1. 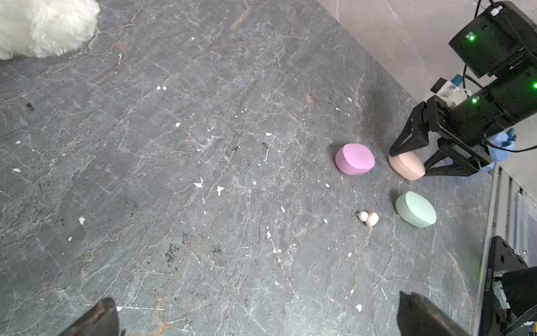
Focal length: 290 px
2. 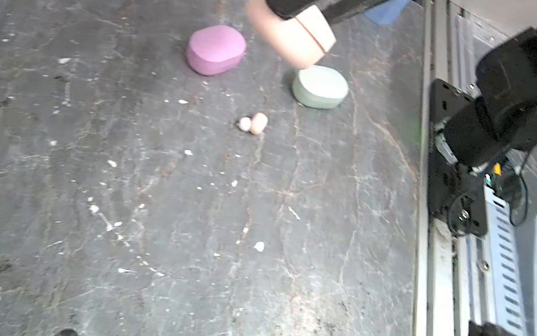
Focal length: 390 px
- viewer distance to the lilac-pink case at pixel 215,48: 14.9 in
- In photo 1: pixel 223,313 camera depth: 10.8 in
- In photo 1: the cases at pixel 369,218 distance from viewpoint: 15.7 in
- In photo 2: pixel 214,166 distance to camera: 13.9 in
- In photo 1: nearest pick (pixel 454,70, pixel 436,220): pixel 436,220
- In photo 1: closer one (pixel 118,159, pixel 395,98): pixel 118,159
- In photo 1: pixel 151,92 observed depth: 13.6 in
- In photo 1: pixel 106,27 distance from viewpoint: 14.1 in
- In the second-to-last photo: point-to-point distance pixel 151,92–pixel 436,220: 18.4 in
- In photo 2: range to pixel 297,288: 13.0 in
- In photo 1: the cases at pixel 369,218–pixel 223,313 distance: 8.9 in
